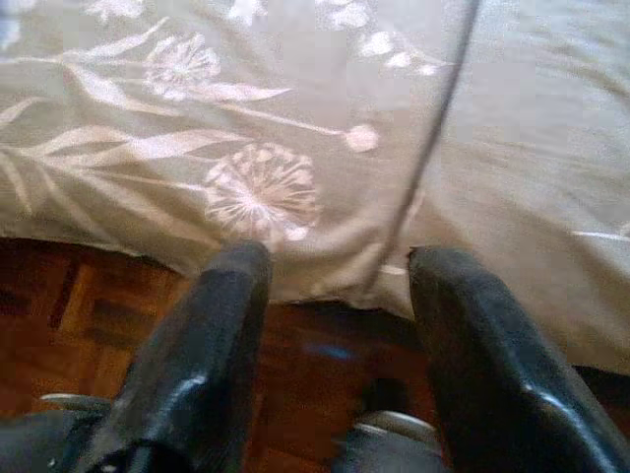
Query: Where along the depth axis is the surface at column 189, row 116, counting from the camera, in metres?
Result: approximately 0.295 m
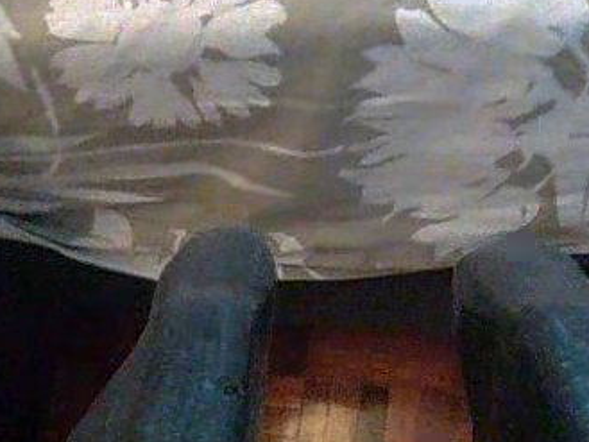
Query: Where along the depth axis is the surface at column 349, row 76, counting from the camera, in metres?
Result: approximately 0.287 m
